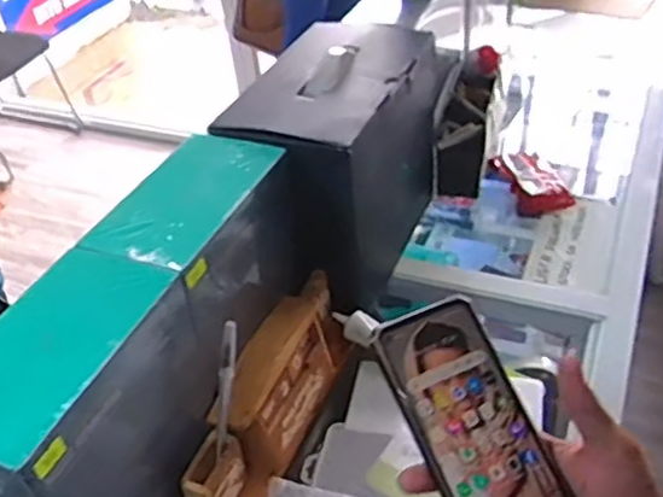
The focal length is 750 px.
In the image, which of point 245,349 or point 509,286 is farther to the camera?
point 509,286

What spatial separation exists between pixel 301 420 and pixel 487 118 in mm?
404

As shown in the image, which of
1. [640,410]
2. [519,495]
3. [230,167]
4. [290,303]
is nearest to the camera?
[519,495]

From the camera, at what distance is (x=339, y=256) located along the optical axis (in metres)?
0.660

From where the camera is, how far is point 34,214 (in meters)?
2.604

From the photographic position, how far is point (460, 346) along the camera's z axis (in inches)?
19.19

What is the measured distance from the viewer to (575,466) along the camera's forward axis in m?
0.463

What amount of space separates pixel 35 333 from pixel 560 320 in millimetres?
464

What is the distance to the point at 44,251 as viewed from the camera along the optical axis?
96.91 inches

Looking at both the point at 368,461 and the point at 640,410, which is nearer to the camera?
the point at 368,461

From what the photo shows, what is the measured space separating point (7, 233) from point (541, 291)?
7.508 ft

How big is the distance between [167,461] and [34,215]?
2.278 meters

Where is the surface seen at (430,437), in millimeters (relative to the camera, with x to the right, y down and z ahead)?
(62, 117, 464)

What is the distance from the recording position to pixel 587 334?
70.2 cm

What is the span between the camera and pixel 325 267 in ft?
2.192

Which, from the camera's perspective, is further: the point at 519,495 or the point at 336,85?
the point at 336,85

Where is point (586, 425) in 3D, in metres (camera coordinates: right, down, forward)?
(0.155, 0.107, 0.453)

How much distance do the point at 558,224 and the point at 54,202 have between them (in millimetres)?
2225

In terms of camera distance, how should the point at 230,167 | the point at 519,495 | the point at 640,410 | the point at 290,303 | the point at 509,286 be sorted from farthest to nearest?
the point at 640,410
the point at 509,286
the point at 290,303
the point at 230,167
the point at 519,495

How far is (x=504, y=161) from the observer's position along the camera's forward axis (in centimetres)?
85.0

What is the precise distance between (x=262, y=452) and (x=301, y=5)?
3.602 feet

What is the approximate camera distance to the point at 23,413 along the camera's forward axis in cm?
47.3

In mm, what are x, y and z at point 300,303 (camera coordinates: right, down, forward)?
(-27, 47, 636)
